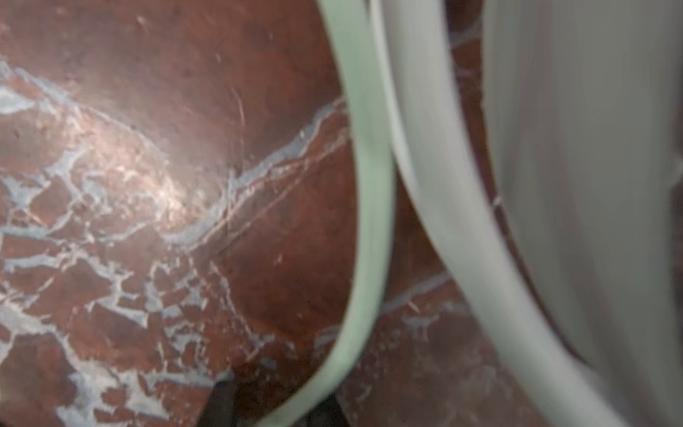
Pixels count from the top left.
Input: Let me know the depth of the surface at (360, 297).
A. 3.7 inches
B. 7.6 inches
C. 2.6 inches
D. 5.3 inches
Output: A
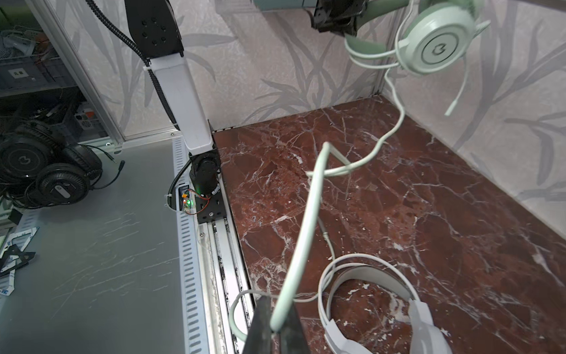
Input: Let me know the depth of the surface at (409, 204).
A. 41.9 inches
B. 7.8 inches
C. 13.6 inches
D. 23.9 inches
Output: D
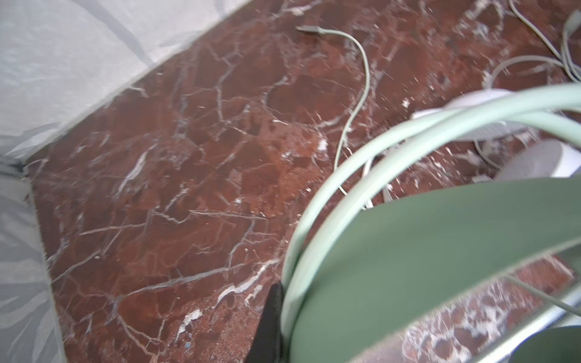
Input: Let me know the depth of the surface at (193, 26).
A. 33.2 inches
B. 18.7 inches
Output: B
